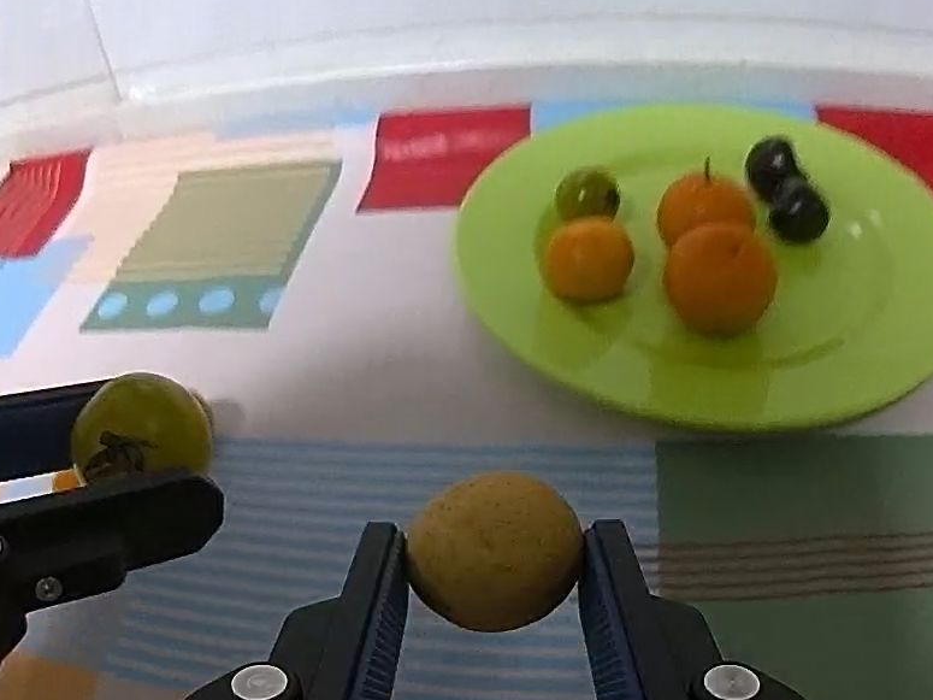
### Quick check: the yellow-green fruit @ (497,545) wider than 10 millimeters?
Yep

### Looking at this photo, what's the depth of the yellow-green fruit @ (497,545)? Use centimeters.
10.8 centimeters

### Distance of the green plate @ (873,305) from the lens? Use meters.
0.258 meters

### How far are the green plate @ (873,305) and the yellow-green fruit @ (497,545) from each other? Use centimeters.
21.3 centimeters

